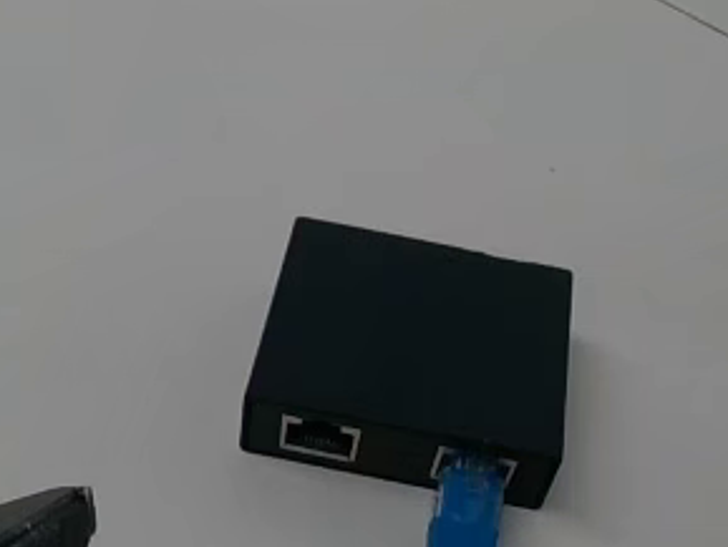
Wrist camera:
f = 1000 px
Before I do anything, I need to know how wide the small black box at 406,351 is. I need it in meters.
0.050 m
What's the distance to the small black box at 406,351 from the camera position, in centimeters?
16.5 cm
